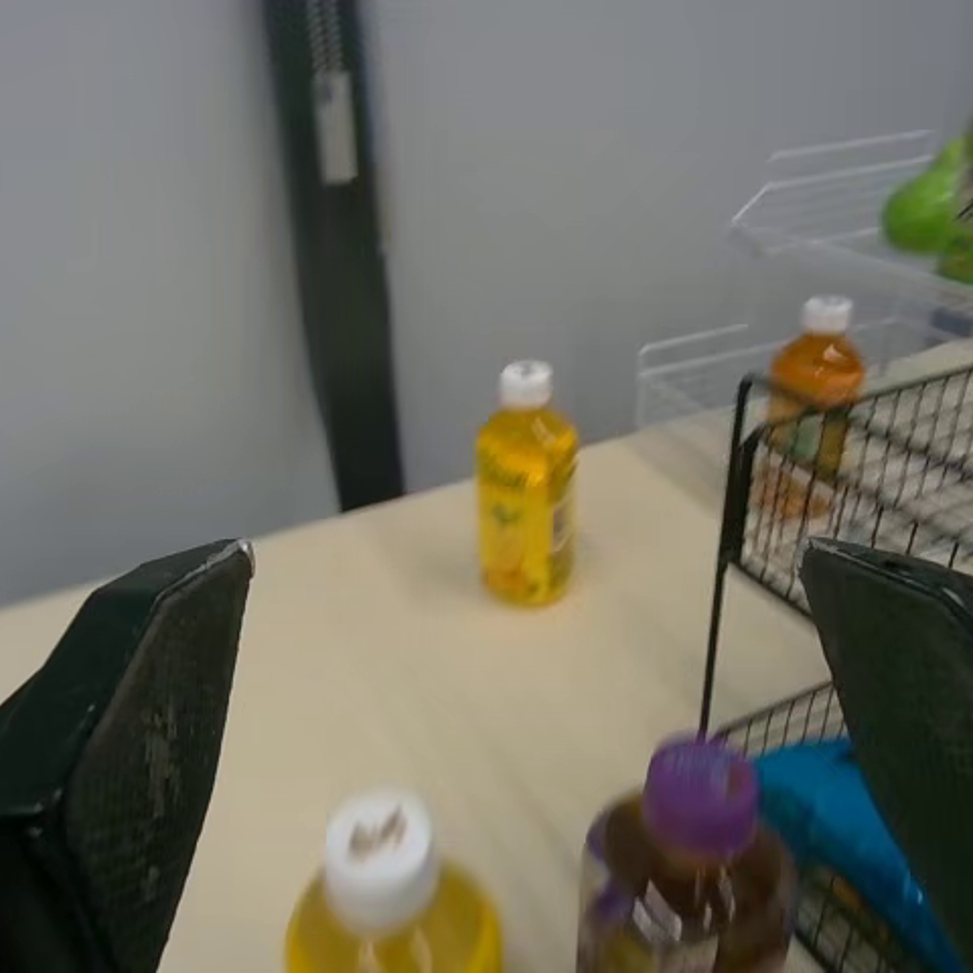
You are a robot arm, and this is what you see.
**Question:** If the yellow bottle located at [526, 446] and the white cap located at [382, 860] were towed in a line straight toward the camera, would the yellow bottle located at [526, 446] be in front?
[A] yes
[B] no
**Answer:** [B] no

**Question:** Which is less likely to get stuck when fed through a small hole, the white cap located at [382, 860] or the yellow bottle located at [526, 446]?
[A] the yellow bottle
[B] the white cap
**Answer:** [B] the white cap

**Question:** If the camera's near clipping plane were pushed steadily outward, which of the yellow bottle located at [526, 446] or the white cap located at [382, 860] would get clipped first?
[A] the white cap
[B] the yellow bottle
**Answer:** [A] the white cap

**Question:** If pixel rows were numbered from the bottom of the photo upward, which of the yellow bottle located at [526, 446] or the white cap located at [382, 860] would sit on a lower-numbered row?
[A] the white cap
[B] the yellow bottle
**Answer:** [A] the white cap

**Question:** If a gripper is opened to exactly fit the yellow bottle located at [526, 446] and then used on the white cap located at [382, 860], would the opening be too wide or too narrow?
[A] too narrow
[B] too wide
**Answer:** [B] too wide

